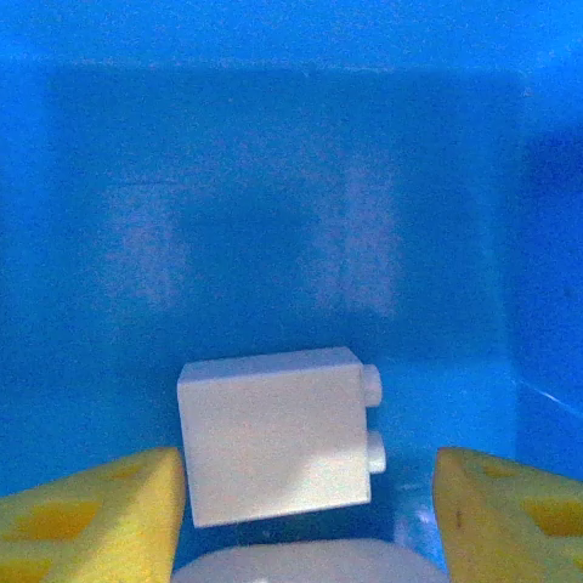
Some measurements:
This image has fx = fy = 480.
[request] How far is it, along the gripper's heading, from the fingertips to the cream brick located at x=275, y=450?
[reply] 0.005 m
